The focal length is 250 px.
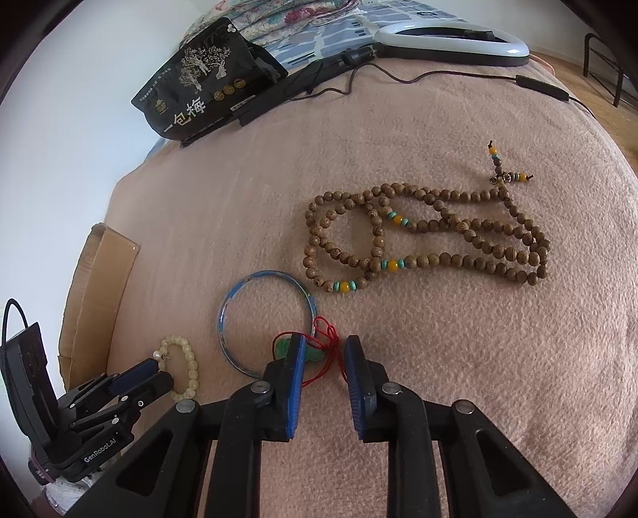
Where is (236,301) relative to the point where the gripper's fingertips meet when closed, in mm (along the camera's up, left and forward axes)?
(19, 61, 38)

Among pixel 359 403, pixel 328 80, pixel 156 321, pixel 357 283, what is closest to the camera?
pixel 359 403

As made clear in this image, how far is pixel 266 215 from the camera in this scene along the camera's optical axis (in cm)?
18.6

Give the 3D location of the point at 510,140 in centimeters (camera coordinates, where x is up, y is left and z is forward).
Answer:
(10.5, -14.6, 12.3)

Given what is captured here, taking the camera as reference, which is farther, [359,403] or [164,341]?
[164,341]

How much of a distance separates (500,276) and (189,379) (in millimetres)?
221

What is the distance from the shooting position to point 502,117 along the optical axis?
0.434 ft

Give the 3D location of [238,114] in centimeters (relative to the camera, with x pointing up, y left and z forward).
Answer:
(21.5, 10.9, 25.9)

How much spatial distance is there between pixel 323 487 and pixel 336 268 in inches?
5.14

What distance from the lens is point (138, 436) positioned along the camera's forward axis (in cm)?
16.7

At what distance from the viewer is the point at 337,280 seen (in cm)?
14.1

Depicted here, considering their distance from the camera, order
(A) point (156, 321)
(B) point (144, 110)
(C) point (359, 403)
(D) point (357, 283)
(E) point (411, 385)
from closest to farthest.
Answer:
1. (C) point (359, 403)
2. (E) point (411, 385)
3. (D) point (357, 283)
4. (A) point (156, 321)
5. (B) point (144, 110)

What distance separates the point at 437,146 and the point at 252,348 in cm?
19.2

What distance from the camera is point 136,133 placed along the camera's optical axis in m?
0.533

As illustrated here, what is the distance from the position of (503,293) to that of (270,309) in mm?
136

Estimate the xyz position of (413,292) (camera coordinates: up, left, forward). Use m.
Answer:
(-0.008, -0.048, 0.121)

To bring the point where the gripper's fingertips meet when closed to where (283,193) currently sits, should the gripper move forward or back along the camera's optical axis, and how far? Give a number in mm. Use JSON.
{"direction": "forward", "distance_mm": 59}

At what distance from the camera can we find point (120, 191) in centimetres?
46.8

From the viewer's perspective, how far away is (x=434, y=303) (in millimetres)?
115

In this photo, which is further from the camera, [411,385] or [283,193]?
[283,193]

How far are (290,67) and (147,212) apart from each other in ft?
1.287

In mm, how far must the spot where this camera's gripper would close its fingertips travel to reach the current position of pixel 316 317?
16

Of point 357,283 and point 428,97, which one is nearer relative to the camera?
point 357,283

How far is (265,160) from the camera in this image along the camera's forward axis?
21.9 centimetres

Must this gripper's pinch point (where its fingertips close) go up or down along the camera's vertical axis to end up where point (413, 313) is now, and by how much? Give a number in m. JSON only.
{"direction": "up", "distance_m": 0.018}

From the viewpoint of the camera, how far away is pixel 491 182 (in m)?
0.120

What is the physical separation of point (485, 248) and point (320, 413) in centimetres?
11.9
